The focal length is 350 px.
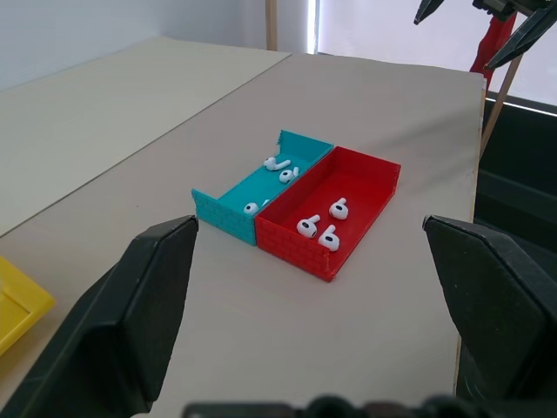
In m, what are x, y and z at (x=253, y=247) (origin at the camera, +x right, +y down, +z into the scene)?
(-0.021, 0.033, 0.296)

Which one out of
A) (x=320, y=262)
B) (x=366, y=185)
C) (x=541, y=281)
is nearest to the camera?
(x=541, y=281)

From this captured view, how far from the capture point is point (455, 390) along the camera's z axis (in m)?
0.201

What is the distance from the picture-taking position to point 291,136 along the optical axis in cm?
40.3

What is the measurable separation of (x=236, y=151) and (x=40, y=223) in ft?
0.737

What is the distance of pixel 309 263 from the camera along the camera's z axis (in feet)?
0.874

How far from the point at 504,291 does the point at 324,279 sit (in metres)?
0.202

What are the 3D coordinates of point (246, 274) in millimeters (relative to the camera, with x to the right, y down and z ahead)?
(-25, 51, 272)

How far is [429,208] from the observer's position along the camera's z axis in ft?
1.096

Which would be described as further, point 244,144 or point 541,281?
point 244,144

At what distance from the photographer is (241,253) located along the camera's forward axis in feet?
0.954

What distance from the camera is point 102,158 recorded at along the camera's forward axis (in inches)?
16.80

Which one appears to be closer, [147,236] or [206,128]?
[147,236]

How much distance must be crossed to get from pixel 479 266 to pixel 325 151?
318 millimetres

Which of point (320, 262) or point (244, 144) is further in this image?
point (244, 144)

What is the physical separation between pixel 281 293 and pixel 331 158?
175 millimetres

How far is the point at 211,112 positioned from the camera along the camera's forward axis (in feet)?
1.742

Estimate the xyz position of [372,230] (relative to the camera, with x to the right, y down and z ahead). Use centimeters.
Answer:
(8.4, 1.9, 31.2)

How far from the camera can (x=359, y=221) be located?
31.9 centimetres

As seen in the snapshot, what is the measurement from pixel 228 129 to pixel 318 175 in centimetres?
18.3

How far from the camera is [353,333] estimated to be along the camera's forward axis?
231 mm

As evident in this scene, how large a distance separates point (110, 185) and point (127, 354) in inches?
14.18

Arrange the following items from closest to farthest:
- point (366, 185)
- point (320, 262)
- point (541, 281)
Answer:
point (541, 281), point (320, 262), point (366, 185)
